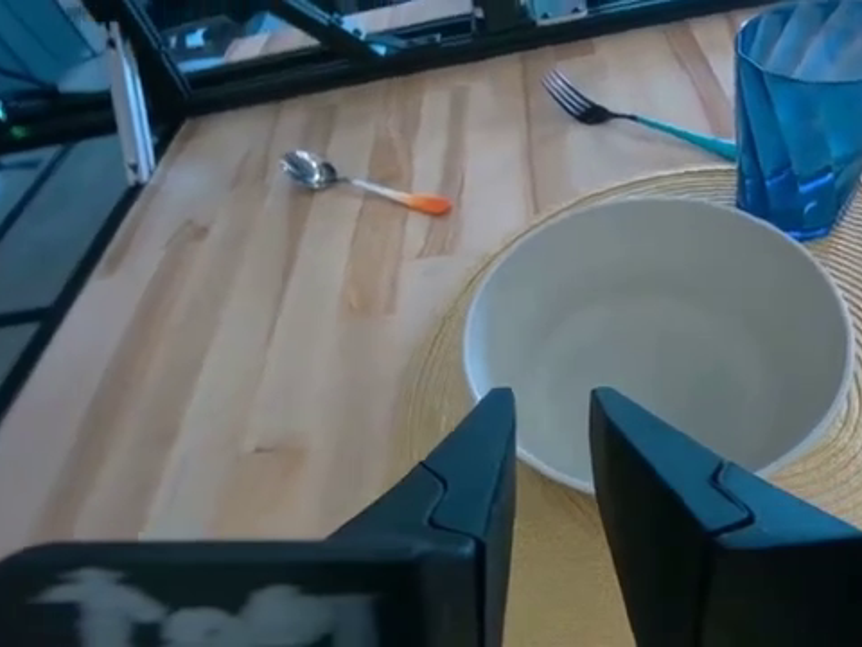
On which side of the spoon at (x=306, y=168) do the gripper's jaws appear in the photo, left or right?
right
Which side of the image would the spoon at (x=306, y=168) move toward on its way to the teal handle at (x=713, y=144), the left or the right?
right
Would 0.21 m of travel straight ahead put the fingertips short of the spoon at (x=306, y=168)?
yes
